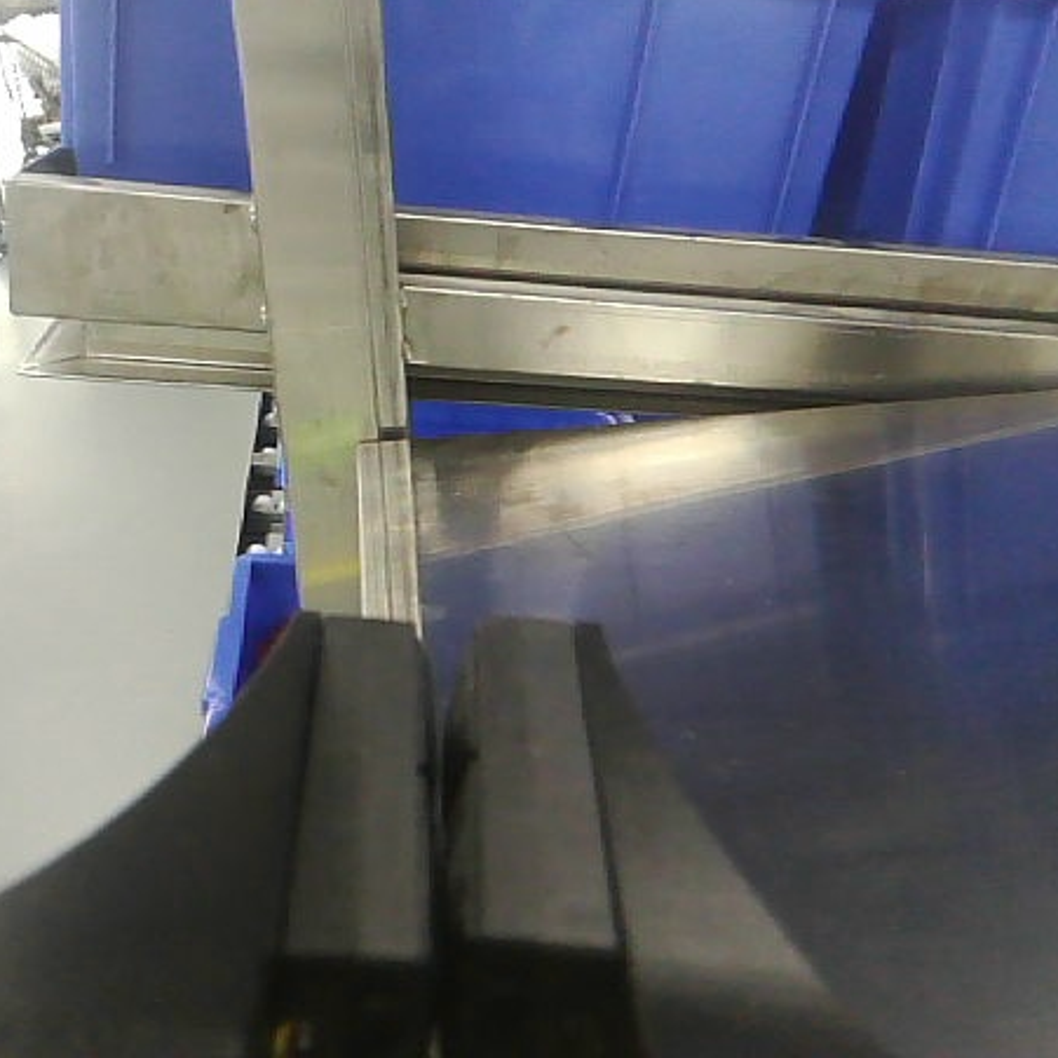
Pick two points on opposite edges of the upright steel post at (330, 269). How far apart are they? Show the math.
Physical size ≈ 5.9 cm
Edge pixels: (262, 274), (394, 265)
Size in the image = √((394 − 262)² + (274 − 265)²) = 132 px
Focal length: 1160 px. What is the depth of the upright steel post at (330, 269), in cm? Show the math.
Distance = focal length × physical size / size in the image = 1160 × 5.9 / 132 = 51.8 cm
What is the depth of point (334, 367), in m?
0.537
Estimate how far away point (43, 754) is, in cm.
152.0
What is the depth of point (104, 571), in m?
1.890
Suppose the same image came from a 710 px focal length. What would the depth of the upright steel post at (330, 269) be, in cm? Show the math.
Distance = focal length × physical size / size in the image = 710 × 5.9 / 132 = 31.7 cm
